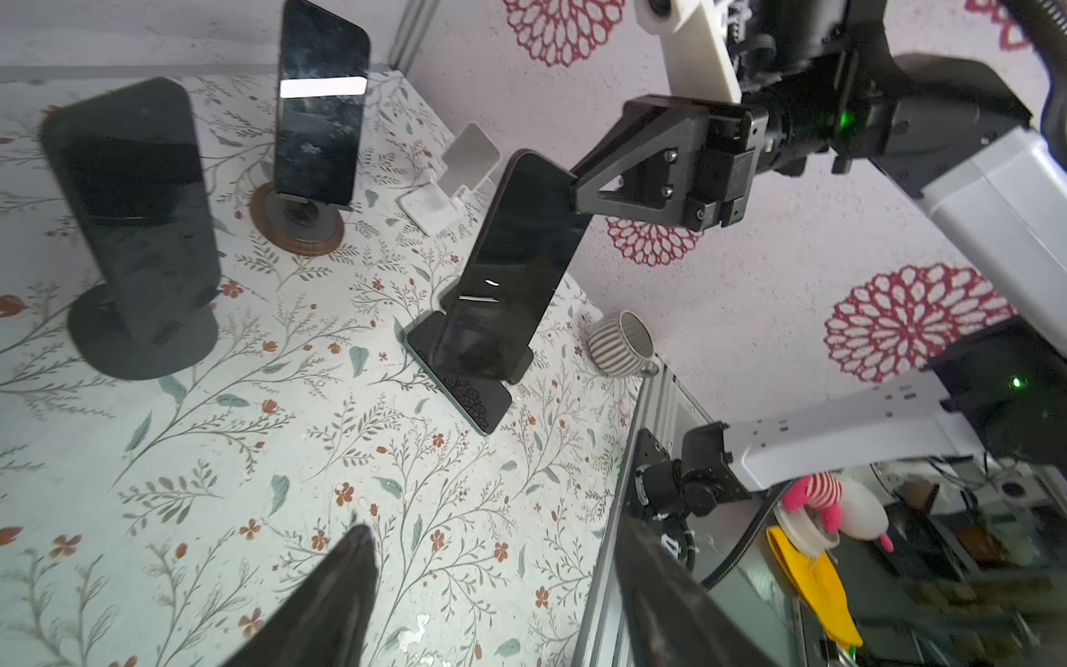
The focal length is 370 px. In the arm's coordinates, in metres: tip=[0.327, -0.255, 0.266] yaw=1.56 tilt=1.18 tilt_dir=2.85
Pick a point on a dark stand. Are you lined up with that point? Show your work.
Dark stand: pixel (124, 357)
Going straight down, the gripper lands at: (292, 597)
Offset right in the image ≈ -0.156 m
Offset up in the image ≈ 0.134 m
Image right, in the arm's axes = (cos(yaw), sin(yaw)) = (cos(1.56), sin(1.56)) = (0.011, 1.000)
Image up, in the arm's axes = (-sin(yaw), cos(yaw)) = (-1.000, 0.011)
Move = offset right × image right + offset up × image up = -0.156 × (0.011, 1.000) + 0.134 × (-1.000, 0.011) = (-0.136, -0.155) m
Goal = tip + move = (0.327, -0.255) + (-0.136, -0.155) = (0.191, -0.410) m
Distance to move = √((-0.136)² + (-0.155)²) = 0.206 m
Lined up (within 0.02 m)? 0.206 ≥ 0.02, so no
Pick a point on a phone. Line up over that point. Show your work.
Phone: pixel (324, 61)
Going straight down, the gripper lands at: (292, 597)
Offset right in the image ≈ -0.109 m, ignoring height (the point only appears right of the landing spot because of the viewpoint)
Offset up in the image ≈ 0.356 m
Image right, in the arm's axes = (cos(yaw), sin(yaw)) = (cos(1.56), sin(1.56)) = (0.011, 1.000)
Image up, in the arm's axes = (-sin(yaw), cos(yaw)) = (-1.000, 0.011)
Move = offset right × image right + offset up × image up = -0.109 × (0.011, 1.000) + 0.356 × (-1.000, 0.011) = (-0.357, -0.105) m
Goal = tip + move = (0.327, -0.255) + (-0.357, -0.105) = (-0.030, -0.360) m
Distance to move = √((-0.357)² + (-0.105)²) = 0.372 m
Already lined up (within 0.02 m)? 0.372 ≥ 0.02, so no
